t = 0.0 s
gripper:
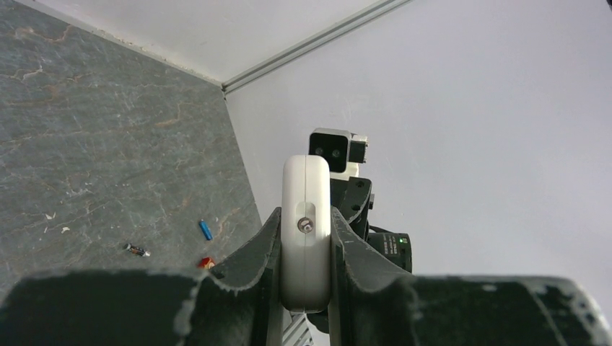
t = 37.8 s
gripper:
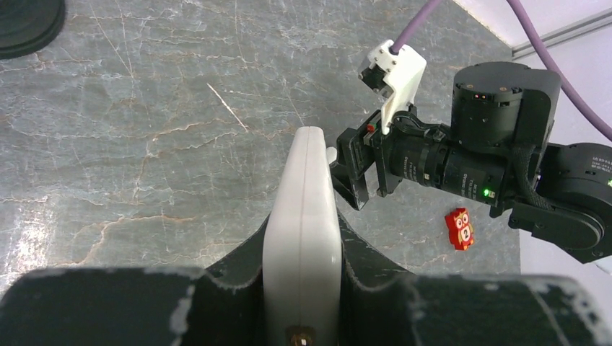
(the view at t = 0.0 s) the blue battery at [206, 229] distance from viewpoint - 65.3 cm
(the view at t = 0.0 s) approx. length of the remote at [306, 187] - 5.3 cm
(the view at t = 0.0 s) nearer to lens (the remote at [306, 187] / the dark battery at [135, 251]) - the remote
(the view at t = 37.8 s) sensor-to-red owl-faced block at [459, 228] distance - 56.2 cm
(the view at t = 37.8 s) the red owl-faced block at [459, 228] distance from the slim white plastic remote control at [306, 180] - 54.5 cm
